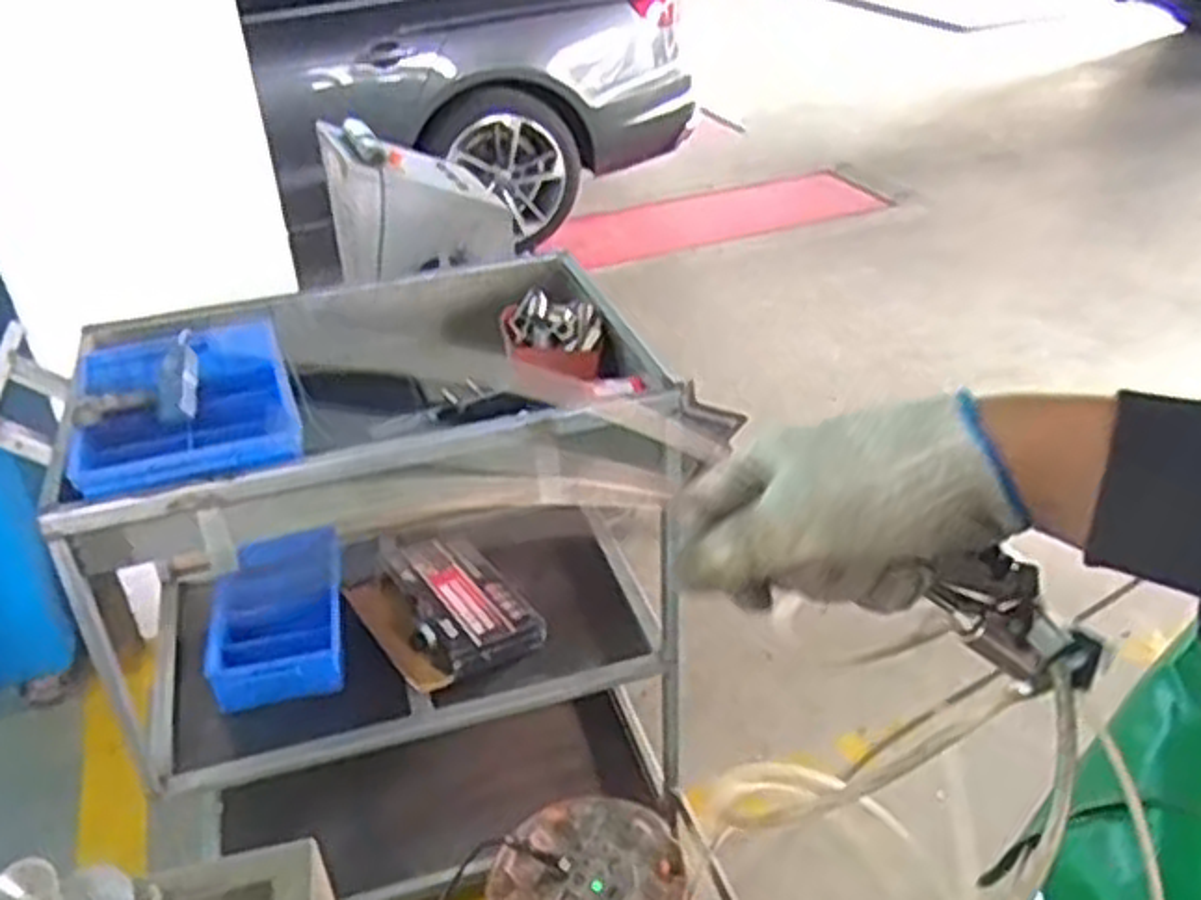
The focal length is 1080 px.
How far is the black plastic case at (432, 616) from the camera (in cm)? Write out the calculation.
Edge pixels: (385, 538), (485, 673)
Physical size across the view ≈ 27.3 cm
Apparent size = √((485 − 385)² + (673 − 538)²) = 168 px
Depth = focal length × physical size / apparent size = 1080 × 27.3 / 168 = 175.5 cm
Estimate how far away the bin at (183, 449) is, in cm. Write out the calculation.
Edge pixels: (66, 461), (300, 414)
Physical size across the view ≈ 32.4 cm
Apparent size = √((300 − 66)² + (461 − 414)²) = 239 px
Depth = focal length × physical size / apparent size = 1080 × 32.4 / 239 = 146.4 cm
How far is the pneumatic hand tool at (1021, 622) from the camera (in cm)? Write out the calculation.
Edge pixels: (966, 556), (1085, 690)
Physical size across the view ≈ 8.4 cm
Apparent size = √((1085 − 966)² + (690 − 556)²) = 179 px
Depth = focal length × physical size / apparent size = 1080 × 8.4 / 179 = 50.7 cm
